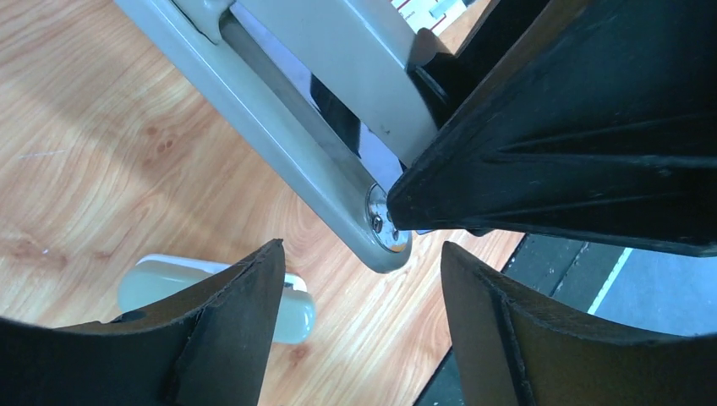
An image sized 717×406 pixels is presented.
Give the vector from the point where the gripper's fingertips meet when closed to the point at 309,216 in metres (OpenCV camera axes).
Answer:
(-0.037, -0.011, 0.107)

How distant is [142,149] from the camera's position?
21.3 cm

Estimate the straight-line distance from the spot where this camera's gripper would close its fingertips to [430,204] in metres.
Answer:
0.06

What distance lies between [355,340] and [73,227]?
0.20 meters

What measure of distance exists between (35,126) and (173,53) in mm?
163

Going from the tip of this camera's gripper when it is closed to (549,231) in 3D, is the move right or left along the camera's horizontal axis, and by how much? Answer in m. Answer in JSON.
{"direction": "right", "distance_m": 0.049}

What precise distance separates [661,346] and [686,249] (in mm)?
53

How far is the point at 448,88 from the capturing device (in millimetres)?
99

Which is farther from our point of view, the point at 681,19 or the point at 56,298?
the point at 56,298

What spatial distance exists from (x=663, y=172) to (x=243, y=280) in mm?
101

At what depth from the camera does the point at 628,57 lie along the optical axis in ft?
0.21

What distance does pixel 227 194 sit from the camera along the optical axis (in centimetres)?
23.4

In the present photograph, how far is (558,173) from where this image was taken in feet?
0.27

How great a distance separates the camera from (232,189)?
0.23m

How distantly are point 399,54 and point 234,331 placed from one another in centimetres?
7.9

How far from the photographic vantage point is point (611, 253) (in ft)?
1.22

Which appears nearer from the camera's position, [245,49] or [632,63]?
[632,63]

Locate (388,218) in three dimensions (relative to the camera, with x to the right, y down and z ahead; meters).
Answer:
(0.008, 0.004, 0.123)

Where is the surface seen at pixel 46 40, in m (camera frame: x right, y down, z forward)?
(-0.168, -0.088, 0.191)

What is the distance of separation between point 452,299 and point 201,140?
18.0 cm

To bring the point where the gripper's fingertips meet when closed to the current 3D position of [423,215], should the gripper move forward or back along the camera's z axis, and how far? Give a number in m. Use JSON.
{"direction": "back", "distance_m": 0.045}

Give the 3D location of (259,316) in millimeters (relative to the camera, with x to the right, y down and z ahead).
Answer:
(-32, 34, 111)

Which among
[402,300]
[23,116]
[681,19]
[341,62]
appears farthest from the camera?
[402,300]

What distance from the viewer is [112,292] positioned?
216 millimetres

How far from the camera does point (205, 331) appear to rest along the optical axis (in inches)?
2.91

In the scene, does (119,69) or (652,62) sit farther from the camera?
(119,69)

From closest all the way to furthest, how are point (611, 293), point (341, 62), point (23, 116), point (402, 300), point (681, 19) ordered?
point (681, 19)
point (341, 62)
point (23, 116)
point (402, 300)
point (611, 293)
